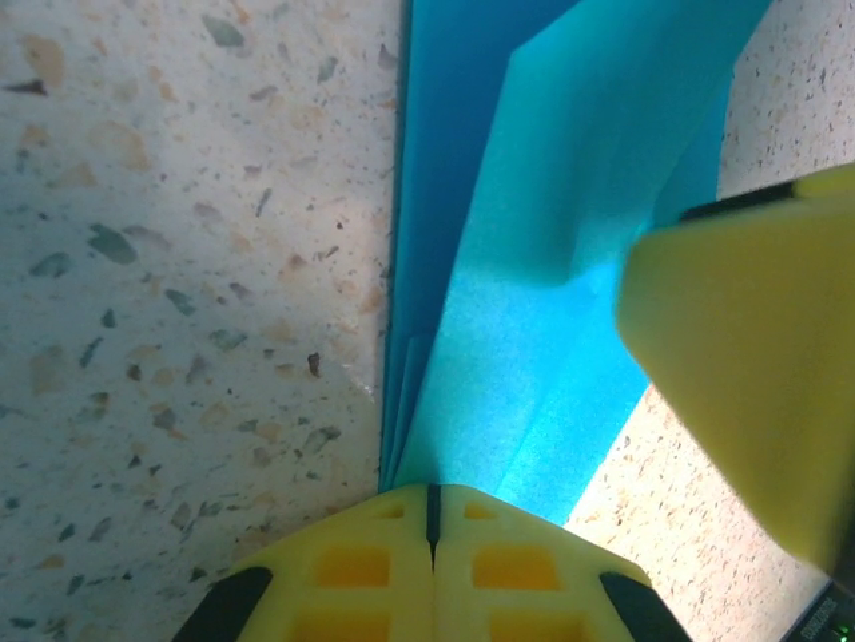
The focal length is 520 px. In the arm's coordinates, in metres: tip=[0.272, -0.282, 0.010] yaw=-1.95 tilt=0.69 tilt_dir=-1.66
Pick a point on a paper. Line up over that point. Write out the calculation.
Paper: pixel (535, 268)
Where the gripper would land: (425, 504)
Gap right in the image: about 0.021 m
Gap up in the image: about 0.043 m
Image right, in the arm's axes = (cos(yaw), sin(yaw)) = (cos(-1.95), sin(-1.95)) = (-0.370, -0.929)
Image up, in the arm's axes = (-sin(yaw), cos(yaw)) = (0.929, -0.370)
Move = gap right * image right + gap up * image up = 0.021 * (-0.370, -0.929) + 0.043 * (0.929, -0.370) = (0.032, -0.035) m
Target = tip + move = (0.272, -0.282) + (0.032, -0.035) = (0.304, -0.317) m
Length of the move = sqrt(0.032^2 + (-0.035)^2) = 0.047 m
Already lined up (within 0.02 m)? 0.047 >= 0.02, so no
